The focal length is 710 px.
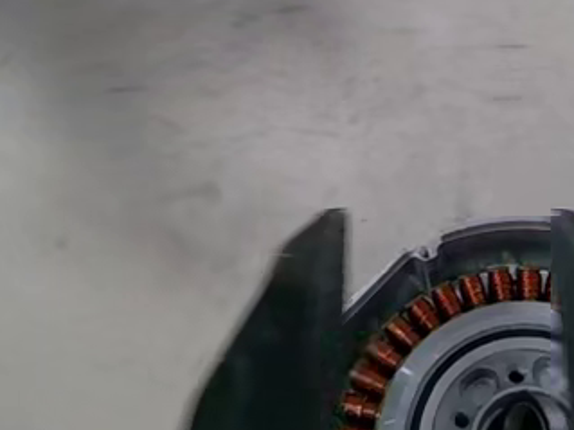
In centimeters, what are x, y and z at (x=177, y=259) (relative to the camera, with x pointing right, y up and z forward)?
(-2.9, -1.2, 19.9)

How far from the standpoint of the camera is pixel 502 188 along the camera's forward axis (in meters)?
0.183

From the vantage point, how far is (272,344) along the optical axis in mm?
76

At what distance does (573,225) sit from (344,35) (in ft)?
0.486

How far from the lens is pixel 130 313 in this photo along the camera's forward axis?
7.62 inches

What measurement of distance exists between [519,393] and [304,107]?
110 mm

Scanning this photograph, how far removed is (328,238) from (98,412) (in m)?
0.108

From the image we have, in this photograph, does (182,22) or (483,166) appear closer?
(483,166)

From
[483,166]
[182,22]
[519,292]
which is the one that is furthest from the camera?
[182,22]

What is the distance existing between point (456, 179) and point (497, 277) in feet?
0.158

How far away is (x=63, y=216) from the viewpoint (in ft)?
0.704

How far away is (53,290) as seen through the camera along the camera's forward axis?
7.98 inches

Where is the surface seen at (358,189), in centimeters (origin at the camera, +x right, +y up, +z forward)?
(2.0, 0.7, 19.6)

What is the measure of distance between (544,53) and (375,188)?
0.067 metres

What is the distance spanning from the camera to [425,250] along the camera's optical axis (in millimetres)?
154

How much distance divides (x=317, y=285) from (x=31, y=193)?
0.162 meters

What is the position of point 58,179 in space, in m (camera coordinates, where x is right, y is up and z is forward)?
(-0.068, 0.011, 0.223)

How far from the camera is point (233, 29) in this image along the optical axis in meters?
0.238

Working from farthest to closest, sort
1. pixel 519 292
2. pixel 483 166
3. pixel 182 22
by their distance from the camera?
pixel 182 22 > pixel 483 166 > pixel 519 292

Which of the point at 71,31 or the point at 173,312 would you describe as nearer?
the point at 173,312

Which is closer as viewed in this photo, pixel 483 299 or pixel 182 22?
pixel 483 299

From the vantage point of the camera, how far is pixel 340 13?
23.1cm

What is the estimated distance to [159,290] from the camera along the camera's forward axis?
19.5 centimetres
